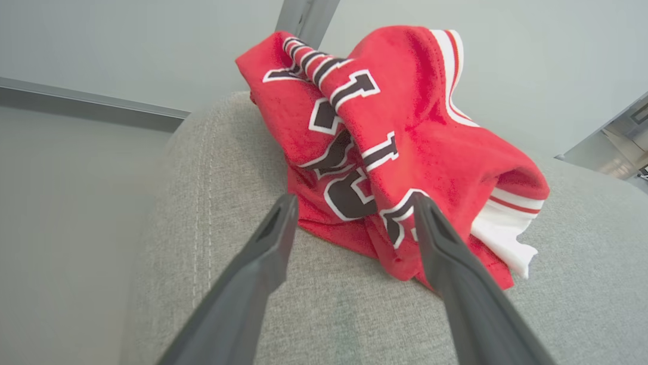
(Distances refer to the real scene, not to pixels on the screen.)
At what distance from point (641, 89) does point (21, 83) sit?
1.281m

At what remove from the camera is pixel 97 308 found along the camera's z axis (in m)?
0.354

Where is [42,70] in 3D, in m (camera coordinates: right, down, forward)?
(-0.399, -0.160, 0.419)

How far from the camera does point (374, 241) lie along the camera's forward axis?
0.470 feet

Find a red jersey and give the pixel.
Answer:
(393, 145)

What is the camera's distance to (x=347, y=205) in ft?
0.457

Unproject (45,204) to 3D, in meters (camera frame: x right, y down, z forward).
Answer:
(-0.371, 0.030, 0.398)

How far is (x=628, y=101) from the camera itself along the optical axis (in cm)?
68.7

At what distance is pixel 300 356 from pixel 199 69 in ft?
1.516

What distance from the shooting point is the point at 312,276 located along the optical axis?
0.451ft

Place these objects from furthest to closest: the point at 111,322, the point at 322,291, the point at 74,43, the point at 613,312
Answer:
the point at 74,43 > the point at 111,322 > the point at 613,312 > the point at 322,291

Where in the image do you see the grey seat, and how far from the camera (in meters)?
(345, 324), 0.126 meters

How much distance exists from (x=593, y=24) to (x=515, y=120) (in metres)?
0.238

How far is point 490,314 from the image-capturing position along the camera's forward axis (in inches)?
2.40

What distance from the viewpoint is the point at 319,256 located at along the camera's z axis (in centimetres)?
14.4

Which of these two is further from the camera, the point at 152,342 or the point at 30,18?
the point at 30,18

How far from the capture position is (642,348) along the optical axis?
168 millimetres

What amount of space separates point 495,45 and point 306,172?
540mm

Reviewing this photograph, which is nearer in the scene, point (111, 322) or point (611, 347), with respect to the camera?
point (611, 347)
